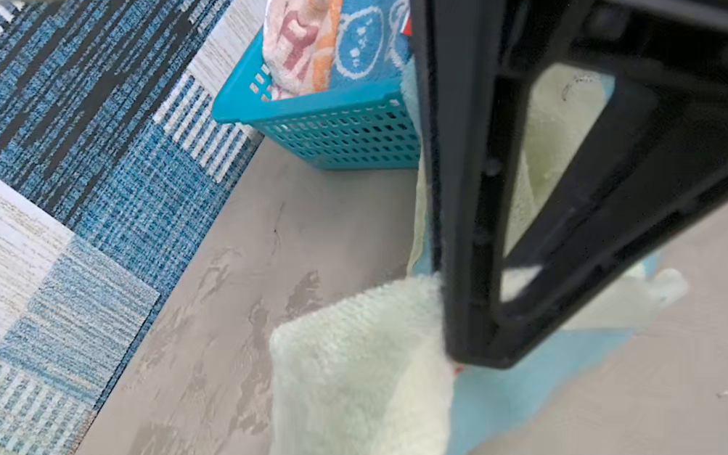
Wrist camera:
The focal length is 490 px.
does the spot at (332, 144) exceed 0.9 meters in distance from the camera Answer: no
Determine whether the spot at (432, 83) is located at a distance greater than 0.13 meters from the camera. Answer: no
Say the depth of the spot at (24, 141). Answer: approx. 0.419 meters
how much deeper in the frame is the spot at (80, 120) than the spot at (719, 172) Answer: approx. 0.367 meters
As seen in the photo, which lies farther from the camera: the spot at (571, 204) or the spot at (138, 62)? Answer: the spot at (138, 62)
